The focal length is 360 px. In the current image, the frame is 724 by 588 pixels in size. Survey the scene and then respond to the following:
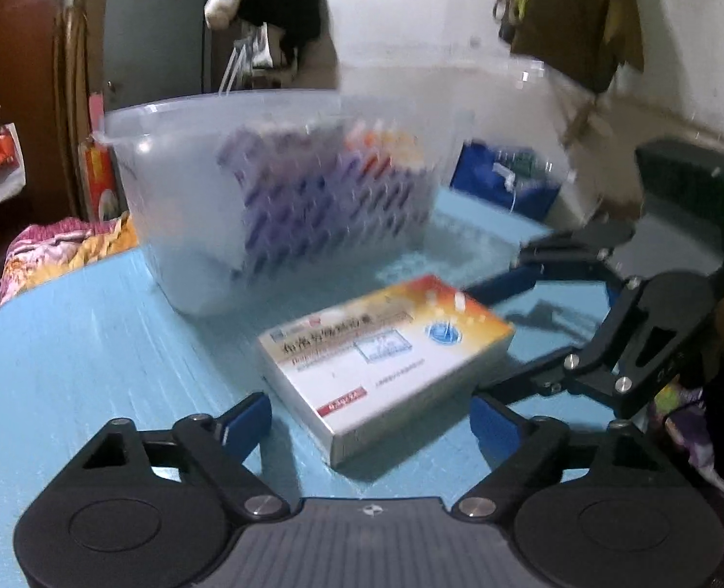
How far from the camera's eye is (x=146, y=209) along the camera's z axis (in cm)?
17.0

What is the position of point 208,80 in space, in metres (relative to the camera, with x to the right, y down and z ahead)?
(-1.128, -1.589, 2.165)

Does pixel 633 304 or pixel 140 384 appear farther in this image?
pixel 140 384

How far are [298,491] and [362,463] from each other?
0.102 feet

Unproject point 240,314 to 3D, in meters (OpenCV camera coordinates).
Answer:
(-0.077, 0.012, 0.221)

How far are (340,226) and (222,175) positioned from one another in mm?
102

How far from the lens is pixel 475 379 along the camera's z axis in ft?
0.624

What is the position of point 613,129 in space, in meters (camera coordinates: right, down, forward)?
(0.556, -0.380, 0.604)

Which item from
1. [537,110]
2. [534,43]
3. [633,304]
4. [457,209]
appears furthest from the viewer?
[537,110]

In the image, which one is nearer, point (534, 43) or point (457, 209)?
point (457, 209)

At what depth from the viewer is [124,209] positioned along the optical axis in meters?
2.095

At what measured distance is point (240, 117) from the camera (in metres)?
0.148

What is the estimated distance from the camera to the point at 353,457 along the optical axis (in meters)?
0.147

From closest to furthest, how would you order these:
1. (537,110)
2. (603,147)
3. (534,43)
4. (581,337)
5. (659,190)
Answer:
(659,190) < (581,337) < (534,43) < (603,147) < (537,110)

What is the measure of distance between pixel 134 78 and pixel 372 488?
2.704 metres

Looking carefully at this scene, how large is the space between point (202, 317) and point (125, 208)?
8.290 ft

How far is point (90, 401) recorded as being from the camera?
5.72 inches

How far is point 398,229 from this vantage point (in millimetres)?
300

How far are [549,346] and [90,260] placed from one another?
3.492 ft

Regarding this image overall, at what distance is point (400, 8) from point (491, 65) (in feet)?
1.271

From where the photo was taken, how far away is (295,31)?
1.072 meters

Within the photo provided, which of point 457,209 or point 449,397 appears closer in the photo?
point 449,397

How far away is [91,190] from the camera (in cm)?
178.7
